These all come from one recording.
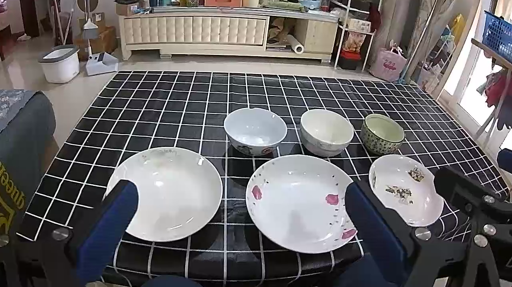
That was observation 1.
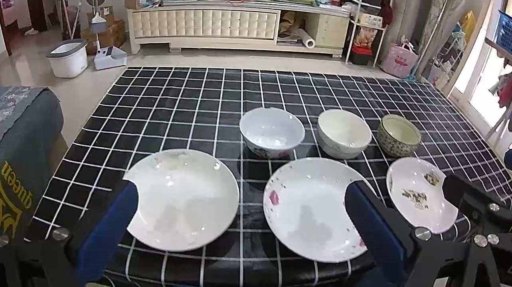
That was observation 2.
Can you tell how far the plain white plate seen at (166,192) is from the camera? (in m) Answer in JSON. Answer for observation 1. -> {"value_m": 0.353}
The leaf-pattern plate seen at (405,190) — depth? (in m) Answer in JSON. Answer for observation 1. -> {"value_m": 0.374}
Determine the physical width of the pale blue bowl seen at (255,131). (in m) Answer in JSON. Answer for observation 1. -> {"value_m": 0.113}
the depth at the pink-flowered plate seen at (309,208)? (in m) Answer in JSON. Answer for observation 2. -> {"value_m": 0.342}
